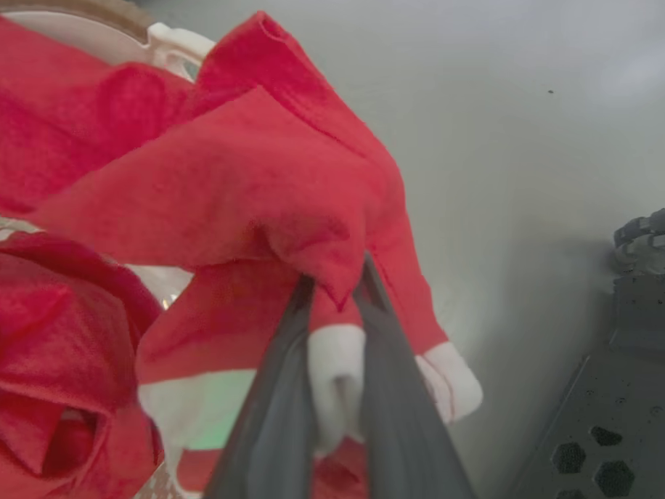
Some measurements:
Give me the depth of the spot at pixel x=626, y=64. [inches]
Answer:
That's 16.8 inches.
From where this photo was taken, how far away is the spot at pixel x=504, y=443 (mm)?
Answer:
Looks like 347 millimetres.
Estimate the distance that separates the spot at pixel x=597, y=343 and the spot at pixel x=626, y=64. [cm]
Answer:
Around 35.8 centimetres, point to point.
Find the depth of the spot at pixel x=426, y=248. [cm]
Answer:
34.1 centimetres or so.
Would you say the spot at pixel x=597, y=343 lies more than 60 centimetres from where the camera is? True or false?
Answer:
false
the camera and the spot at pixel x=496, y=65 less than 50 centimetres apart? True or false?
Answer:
true
